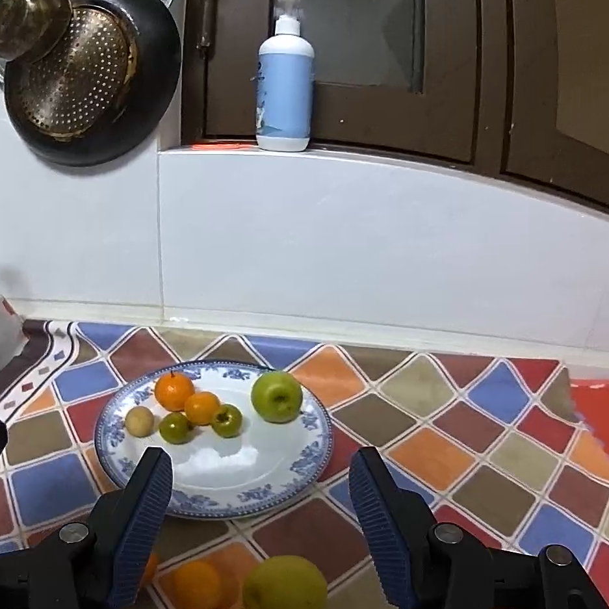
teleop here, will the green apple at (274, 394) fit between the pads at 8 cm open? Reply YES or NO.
YES
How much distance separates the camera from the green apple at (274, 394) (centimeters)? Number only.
36.7
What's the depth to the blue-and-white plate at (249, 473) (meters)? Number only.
0.324
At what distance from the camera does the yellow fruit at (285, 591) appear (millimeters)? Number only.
191
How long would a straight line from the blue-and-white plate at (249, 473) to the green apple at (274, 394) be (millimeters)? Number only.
79
